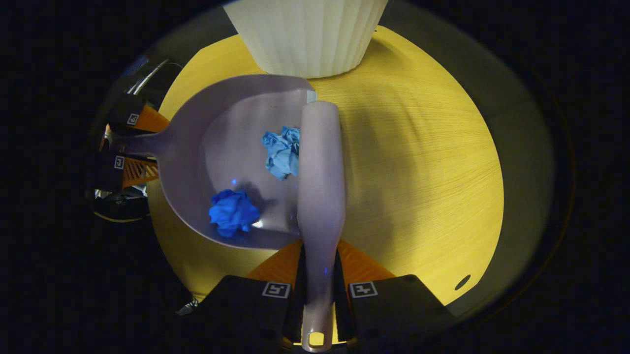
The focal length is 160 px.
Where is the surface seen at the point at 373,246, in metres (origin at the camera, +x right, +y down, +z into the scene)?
(0.080, 0.102, 0.190)

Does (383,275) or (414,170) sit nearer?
(383,275)

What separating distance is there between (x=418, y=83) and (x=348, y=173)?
0.252 meters

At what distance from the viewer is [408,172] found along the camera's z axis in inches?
7.54

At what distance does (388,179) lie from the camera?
0.635ft

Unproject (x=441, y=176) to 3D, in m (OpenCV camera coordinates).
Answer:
(0.193, -0.007, 0.185)

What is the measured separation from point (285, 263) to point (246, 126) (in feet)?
0.667

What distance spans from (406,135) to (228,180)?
0.264m

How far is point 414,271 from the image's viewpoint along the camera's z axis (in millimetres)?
177

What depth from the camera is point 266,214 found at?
19.1 cm

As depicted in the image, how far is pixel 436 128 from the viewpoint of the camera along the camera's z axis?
188 millimetres

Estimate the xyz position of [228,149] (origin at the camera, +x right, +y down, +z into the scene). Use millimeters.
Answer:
(-127, -52, 199)

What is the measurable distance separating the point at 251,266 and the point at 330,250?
0.537ft

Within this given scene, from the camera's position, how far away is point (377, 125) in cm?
19.7

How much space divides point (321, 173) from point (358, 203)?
0.317ft

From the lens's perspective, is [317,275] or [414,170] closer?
[317,275]

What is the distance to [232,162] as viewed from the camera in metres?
0.198

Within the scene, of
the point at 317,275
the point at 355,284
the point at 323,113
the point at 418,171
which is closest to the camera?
the point at 355,284

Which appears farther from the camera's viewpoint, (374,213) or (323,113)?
(374,213)

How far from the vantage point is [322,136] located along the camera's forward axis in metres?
0.129

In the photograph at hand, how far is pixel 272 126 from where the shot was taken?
7.79 inches

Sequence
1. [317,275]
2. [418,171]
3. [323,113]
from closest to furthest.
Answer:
[317,275] → [323,113] → [418,171]

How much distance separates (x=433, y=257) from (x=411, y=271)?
4.7 cm
